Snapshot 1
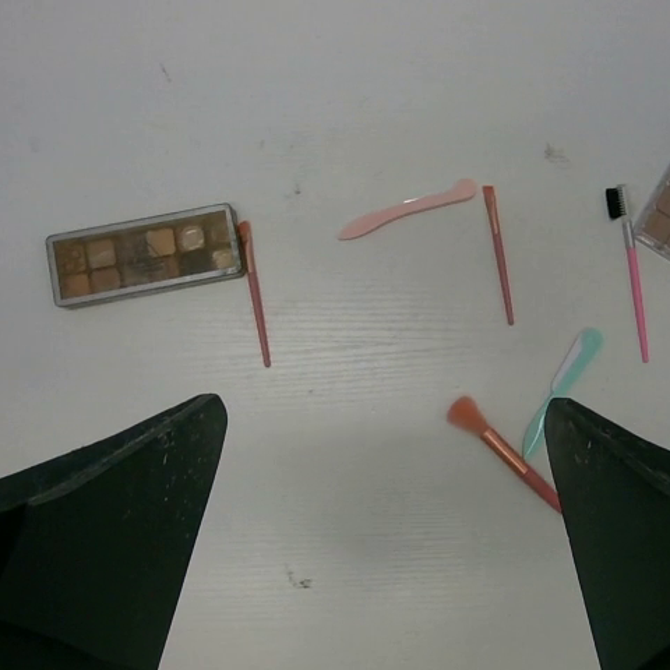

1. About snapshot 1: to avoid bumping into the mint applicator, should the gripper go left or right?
Left.
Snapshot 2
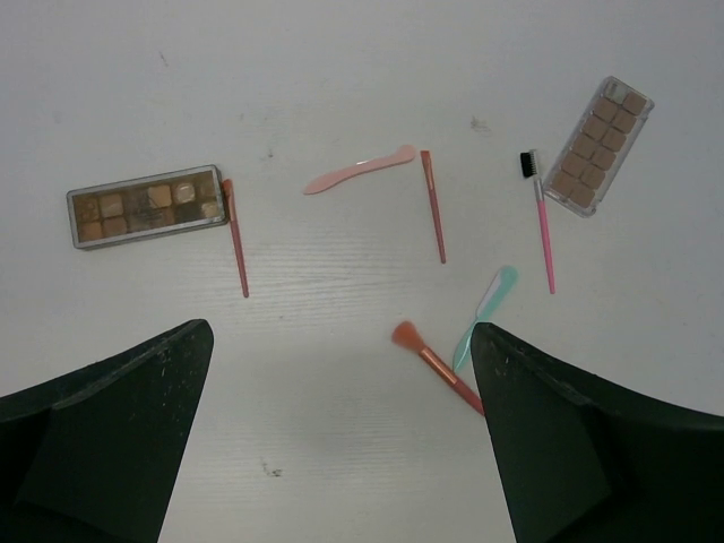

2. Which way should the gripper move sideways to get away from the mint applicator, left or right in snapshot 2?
Left.
